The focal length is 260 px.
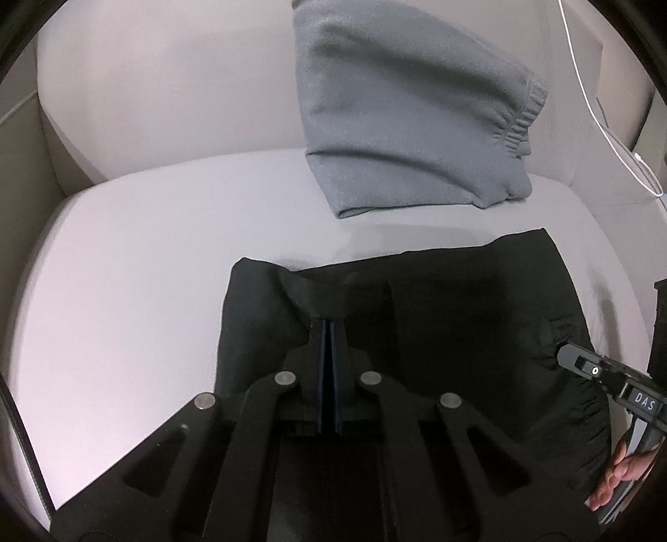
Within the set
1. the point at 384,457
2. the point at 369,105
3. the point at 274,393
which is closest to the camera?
the point at 384,457

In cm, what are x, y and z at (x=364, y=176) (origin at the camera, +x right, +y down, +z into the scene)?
(3.4, -8.5, 23.0)

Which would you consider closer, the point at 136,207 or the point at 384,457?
the point at 384,457

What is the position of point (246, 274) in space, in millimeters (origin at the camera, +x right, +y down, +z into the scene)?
(-53, 5, 161)

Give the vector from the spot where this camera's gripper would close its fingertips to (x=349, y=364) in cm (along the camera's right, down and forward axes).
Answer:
(0.8, 0.1, -4.1)

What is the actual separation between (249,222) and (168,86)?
8.19 inches

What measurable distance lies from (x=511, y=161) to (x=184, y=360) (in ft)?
1.337

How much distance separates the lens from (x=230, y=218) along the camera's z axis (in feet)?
0.746

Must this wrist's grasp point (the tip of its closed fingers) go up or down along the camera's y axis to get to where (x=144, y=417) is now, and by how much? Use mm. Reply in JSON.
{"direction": "down", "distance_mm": 72}

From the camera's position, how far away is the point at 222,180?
25.9 cm

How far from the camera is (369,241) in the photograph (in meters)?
0.223

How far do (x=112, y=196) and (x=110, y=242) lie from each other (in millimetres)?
93

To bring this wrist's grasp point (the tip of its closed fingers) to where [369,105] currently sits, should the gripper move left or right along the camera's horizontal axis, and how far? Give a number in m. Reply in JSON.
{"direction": "right", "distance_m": 0.039}

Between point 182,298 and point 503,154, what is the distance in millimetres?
382

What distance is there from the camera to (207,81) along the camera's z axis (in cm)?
21.1

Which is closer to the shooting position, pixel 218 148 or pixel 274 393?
pixel 274 393

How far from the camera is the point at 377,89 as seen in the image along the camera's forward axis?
200 millimetres

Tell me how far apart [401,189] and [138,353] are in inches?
10.66

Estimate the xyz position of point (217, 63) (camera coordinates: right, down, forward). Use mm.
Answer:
(-123, -226, 198)

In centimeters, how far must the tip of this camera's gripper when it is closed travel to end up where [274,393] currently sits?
6.1

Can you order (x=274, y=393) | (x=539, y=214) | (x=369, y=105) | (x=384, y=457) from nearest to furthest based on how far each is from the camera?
(x=384, y=457) → (x=274, y=393) → (x=369, y=105) → (x=539, y=214)

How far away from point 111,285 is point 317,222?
208mm

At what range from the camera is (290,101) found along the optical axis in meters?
0.251

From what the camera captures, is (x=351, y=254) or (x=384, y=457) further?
(x=351, y=254)

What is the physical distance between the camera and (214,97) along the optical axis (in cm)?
23.0

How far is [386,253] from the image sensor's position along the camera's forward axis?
0.218 metres

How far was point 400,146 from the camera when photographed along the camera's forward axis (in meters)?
0.222
